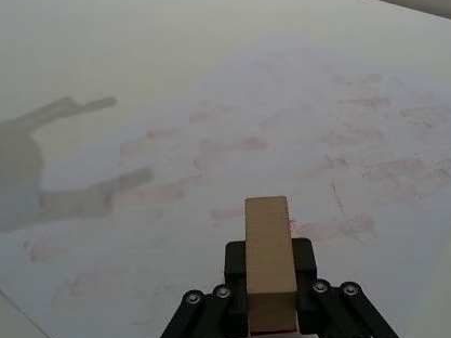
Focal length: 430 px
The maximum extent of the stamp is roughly 5.3 centimetres.
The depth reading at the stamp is 16.1 centimetres.
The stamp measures 1.8 centimetres across.
